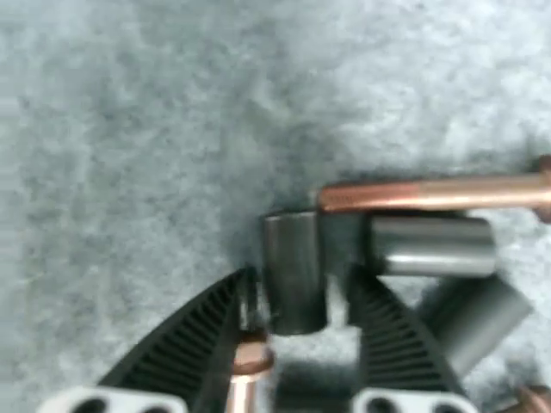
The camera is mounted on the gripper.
the copper bolt located at (x=430, y=194) depth estimate ... 11.0 centimetres.
point (x=449, y=132) z-depth ... 11.2 centimetres.
the dark sleeve located at (x=293, y=249) range from camera ... 10.6 centimetres.
viewer distance to point (x=528, y=46) ... 11.0 centimetres.
the grey mat located at (x=130, y=129) camera range ... 11.1 centimetres.
depth of the copper stub located at (x=245, y=362) ... 11.0 centimetres.
measured distance the copper stub located at (x=245, y=362) to the copper bolt located at (x=430, y=194) ... 7.1 centimetres.
